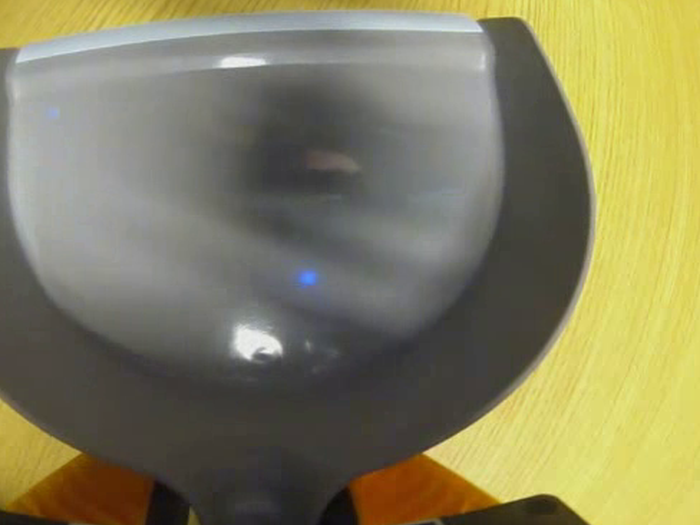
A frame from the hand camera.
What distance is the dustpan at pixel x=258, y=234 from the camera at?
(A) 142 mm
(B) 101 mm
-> (A)
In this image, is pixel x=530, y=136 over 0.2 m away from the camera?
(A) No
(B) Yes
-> (A)
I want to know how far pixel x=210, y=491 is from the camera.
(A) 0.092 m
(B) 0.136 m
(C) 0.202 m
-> (A)
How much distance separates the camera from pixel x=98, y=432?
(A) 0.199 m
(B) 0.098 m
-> (B)
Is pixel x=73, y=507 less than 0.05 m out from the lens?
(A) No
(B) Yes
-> (A)
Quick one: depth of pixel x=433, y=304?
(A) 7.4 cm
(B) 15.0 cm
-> (B)
